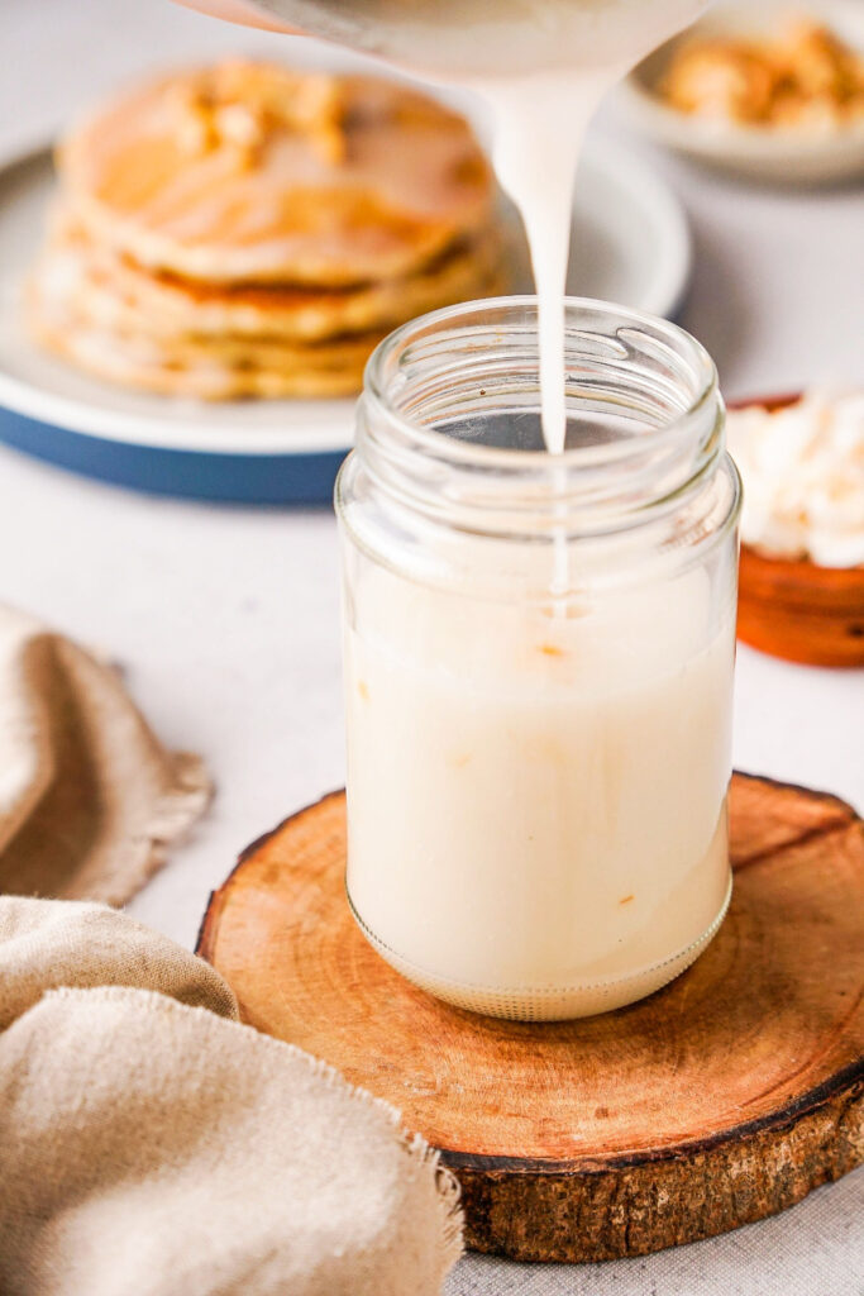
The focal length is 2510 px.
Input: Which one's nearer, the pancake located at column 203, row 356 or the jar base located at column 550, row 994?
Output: the jar base
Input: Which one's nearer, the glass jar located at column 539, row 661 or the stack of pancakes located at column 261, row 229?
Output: the glass jar
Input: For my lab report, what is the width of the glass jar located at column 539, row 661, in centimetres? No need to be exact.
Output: 7 centimetres
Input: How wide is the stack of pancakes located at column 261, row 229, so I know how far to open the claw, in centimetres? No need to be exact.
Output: 13 centimetres
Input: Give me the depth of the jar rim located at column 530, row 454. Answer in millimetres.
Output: 410 millimetres
